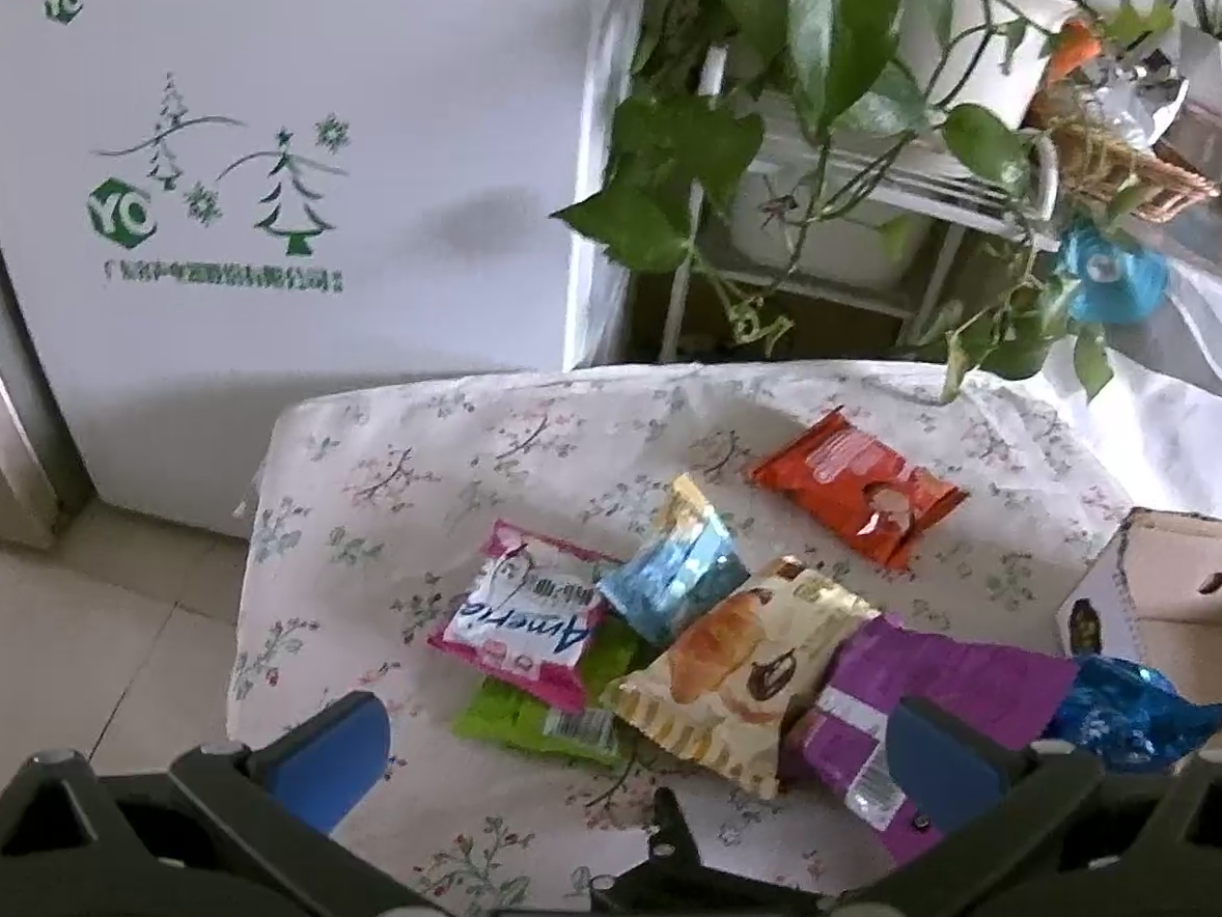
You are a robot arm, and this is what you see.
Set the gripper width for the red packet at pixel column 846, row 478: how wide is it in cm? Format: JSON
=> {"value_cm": 8.9}
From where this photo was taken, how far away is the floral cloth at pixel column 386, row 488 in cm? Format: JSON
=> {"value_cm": 40.8}
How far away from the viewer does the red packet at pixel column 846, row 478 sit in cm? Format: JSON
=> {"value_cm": 41.1}
